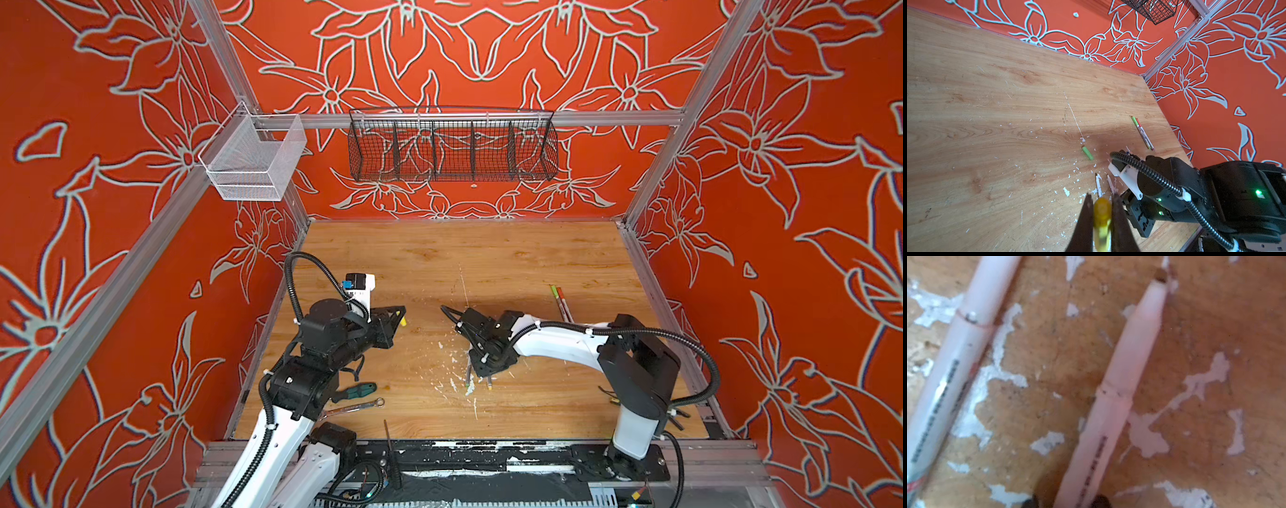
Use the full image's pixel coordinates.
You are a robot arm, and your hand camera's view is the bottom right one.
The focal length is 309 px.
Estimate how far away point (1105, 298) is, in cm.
8.1
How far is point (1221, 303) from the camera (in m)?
0.082
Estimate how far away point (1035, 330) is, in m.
0.084
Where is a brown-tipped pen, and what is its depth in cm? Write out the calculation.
Pixel: (1116, 376)
Endpoints: (1079, 437), (1114, 451)
Apparent span = √((1114 - 1079)² + (451 - 437)²) = 38 px
True span ≈ 1.0 cm
Depth = focal length × true span / apparent span = 309 × 1.0 / 38 = 8.1 cm
